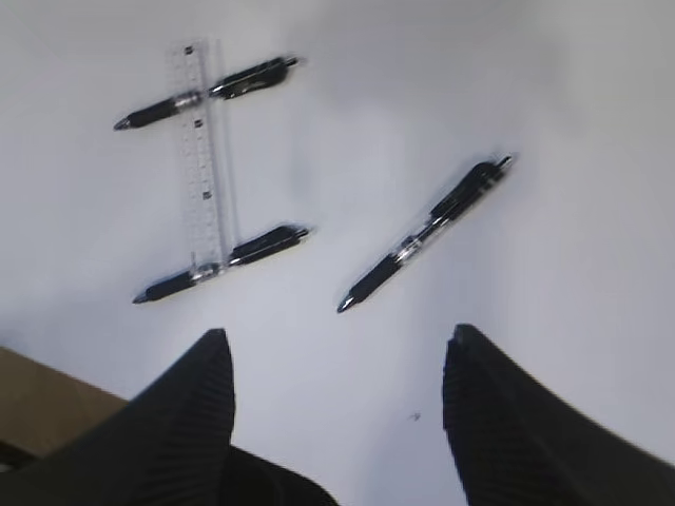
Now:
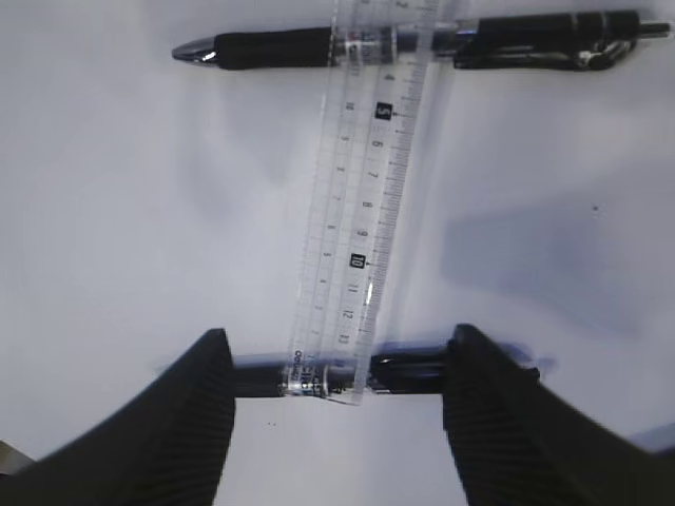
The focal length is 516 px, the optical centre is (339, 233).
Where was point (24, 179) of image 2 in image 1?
[61, 209]
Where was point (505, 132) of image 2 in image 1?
[259, 120]
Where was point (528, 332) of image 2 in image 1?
[301, 214]
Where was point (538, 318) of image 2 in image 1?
[302, 205]
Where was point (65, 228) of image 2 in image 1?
[82, 229]
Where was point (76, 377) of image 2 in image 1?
[95, 316]
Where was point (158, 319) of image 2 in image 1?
[131, 266]
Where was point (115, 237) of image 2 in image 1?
[105, 226]
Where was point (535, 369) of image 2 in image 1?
[308, 231]
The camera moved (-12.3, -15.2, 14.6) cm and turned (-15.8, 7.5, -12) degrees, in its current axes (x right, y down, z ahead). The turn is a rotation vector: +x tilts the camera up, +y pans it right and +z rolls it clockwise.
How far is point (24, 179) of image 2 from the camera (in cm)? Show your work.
In image 1: (61, 209)
Lens distortion: small
With the camera's turn undone = (61, 209) rotated by (15.8, -7.5, 12) degrees = (-29, -24)
Parallax in y = -24 − 179 = -203 px
Pixels from centre = -24 − 233 = -257 px
Depth = (focal length × move down − pixels from centre × move ahead) ÷ parallax = (516 × (-15.2) − (-257) × 14.6) ÷ (-203) = (-7843.2 − (-3752.2)) ÷ (-203) = -4091 ÷ (-203) = 20.2 cm
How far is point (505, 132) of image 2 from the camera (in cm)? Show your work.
In image 1: (259, 120)
Lens distortion: small
With the camera's turn undone = (259, 120) rotated by (15.8, -7.5, 12) degrees = (220, -73)
Parallax in x = 220 − 505 = -285 px
Pixels from centre = 220 − 339 = -119 px
Depth = (focal length × move right − pixels from centre × move ahead) ÷ parallax = (516 × (-12.3) − (-119) × 14.6) ÷ (-285) = (-6346.8 − (-1737.4)) ÷ (-285) = -4609.4 ÷ (-285) = 16.2 cm
